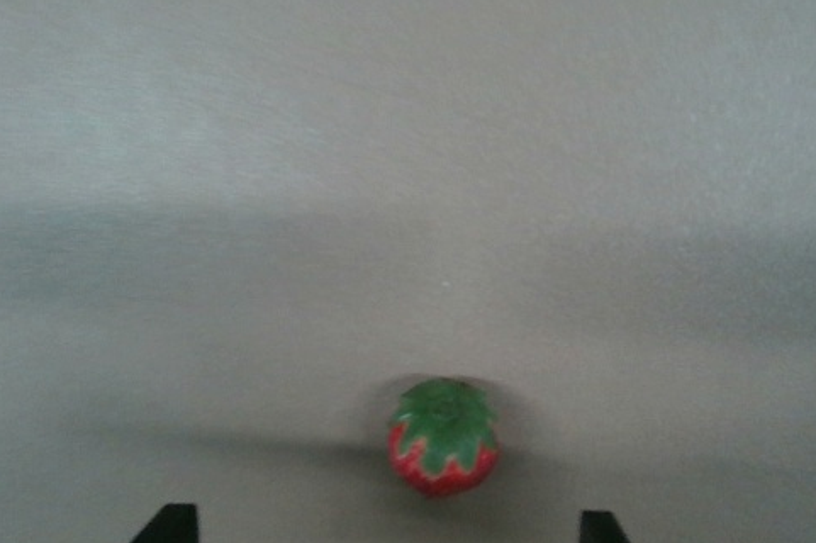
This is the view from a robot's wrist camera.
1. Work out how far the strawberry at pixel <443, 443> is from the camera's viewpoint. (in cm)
about 17.0 centimeters
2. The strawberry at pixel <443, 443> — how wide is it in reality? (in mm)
about 28 millimeters
